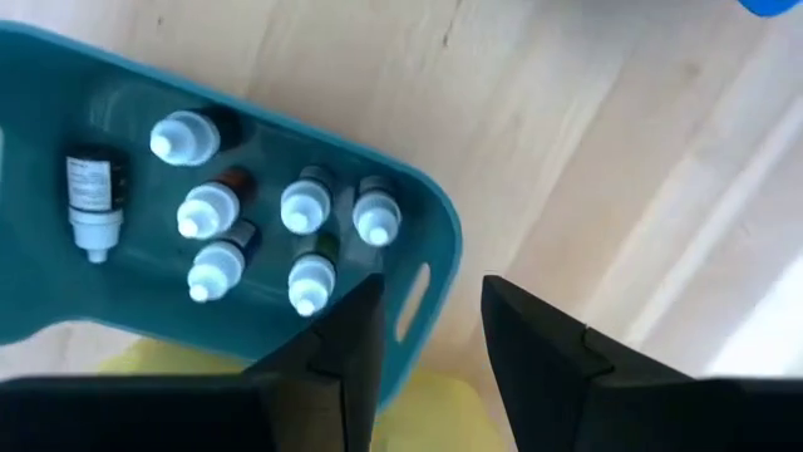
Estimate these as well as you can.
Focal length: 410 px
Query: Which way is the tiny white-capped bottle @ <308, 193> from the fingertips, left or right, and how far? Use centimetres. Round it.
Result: Left: 4 centimetres.
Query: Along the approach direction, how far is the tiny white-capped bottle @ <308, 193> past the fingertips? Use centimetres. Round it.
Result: 4 centimetres.
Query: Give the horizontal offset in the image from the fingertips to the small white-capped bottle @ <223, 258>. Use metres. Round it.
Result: Left: 0.08 metres.
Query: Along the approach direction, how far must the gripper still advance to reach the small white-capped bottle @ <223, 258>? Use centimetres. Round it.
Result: 4 centimetres.
